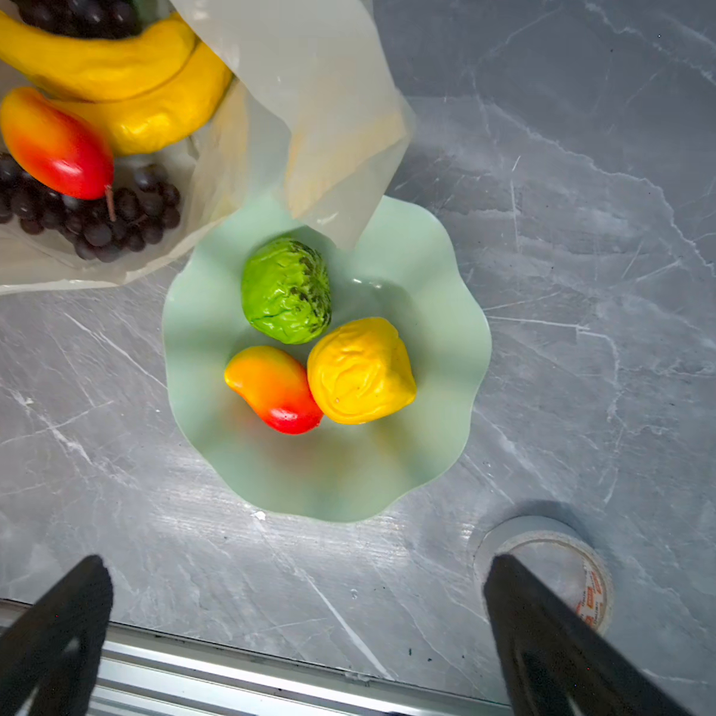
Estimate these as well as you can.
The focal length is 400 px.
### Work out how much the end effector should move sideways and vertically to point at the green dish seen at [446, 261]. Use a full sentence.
The sideways and vertical offset from the gripper's axis to the green dish is 94 mm right and 18 mm up.

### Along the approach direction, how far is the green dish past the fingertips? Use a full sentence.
In the pointing direction, the distance still to close between the jaws and the green dish is 191 mm.

